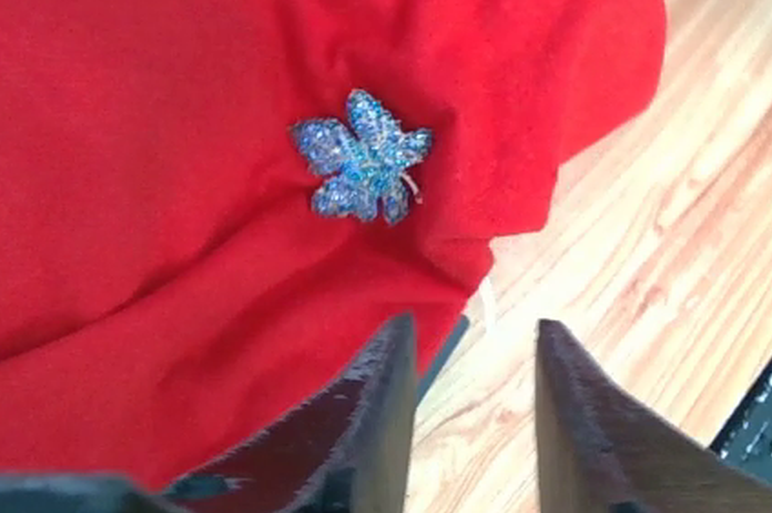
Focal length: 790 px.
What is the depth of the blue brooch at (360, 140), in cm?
24.8
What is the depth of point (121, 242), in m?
0.218
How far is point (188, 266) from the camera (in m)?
0.228
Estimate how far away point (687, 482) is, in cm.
7.5
